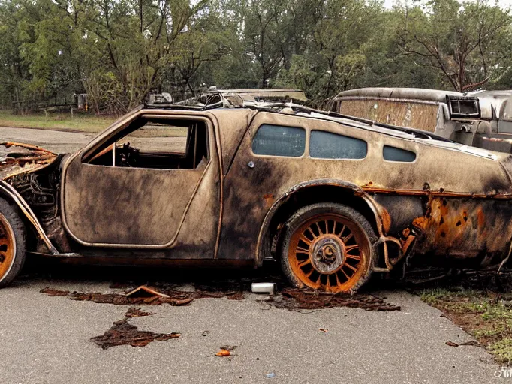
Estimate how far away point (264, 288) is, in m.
5.41
